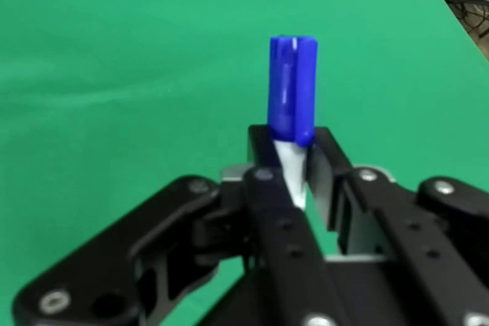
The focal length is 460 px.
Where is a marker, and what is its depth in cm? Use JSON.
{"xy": [294, 50], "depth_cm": 15.7}
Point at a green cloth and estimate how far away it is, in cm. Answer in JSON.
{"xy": [46, 20], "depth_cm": 36.4}
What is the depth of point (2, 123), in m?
0.312
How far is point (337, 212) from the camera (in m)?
0.134
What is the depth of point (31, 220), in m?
0.294
